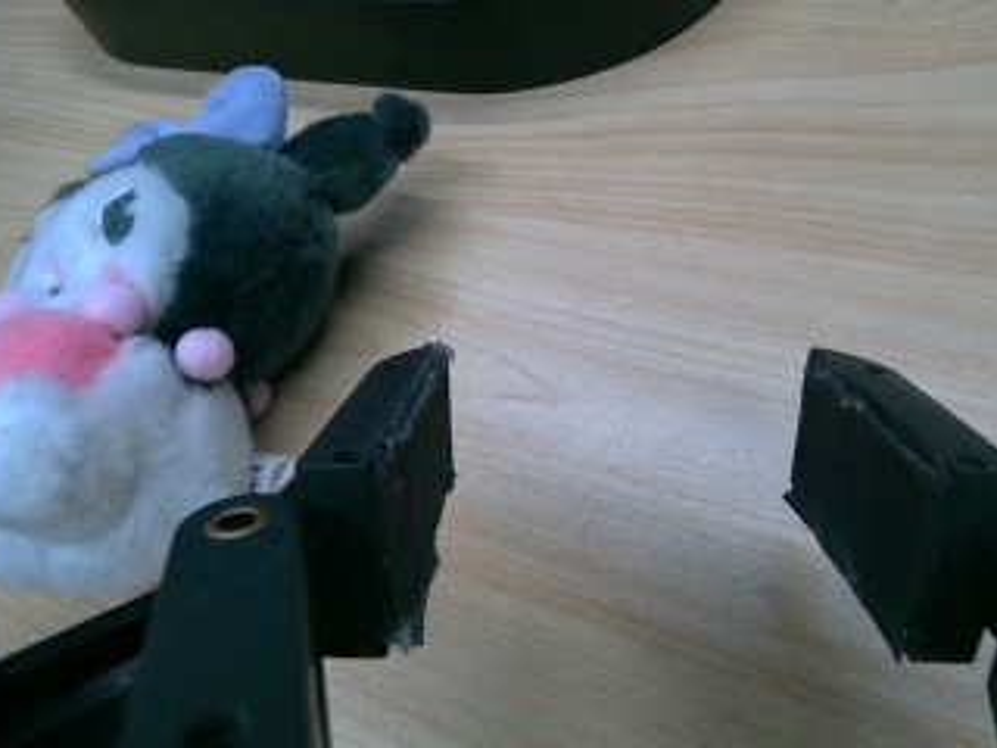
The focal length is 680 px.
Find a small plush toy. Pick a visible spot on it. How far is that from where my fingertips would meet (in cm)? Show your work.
Where the fingertips would meet: pixel (622, 413), depth ≈ 11.2 cm
Small plush toy: pixel (154, 306), depth ≈ 12.5 cm
Forward = object depth - fingertip depth = 12.5 - 11.2 = 1.3 cm
Right of the fingertips ≈ -8.6 cm
Down from the fingertips ≈ -1.9 cm
Distance = √(forward² + right² + down²) = √(1.3² + (-8.6)² + (-1.9)²) = 8.9 cm
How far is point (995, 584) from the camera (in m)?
0.070
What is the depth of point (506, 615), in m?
0.122
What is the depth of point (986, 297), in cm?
13.8
